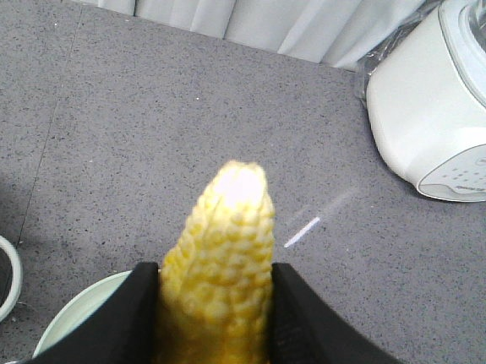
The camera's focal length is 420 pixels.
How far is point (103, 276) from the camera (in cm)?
41.4
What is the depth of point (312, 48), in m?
0.61
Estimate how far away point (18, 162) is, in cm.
44.0
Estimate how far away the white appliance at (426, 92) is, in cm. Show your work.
Real span ≈ 21.8 cm
Opposite edges: (426, 18), (426, 195)
Apparent span = 195 − 18 = 177 px
Distance from the camera = focal length × real span ÷ apparent span = 420 × 21.8 ÷ 177 = 51.7 cm
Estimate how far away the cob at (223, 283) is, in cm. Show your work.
Real span ≈ 2.9 cm
Opposite edges: (160, 282), (271, 284)
Apparent span = √((271 − 160)² + (284 − 282)²) = 111 px
Distance from the camera = focal length × real span ÷ apparent span = 420 × 2.9 ÷ 111 = 11.0 cm
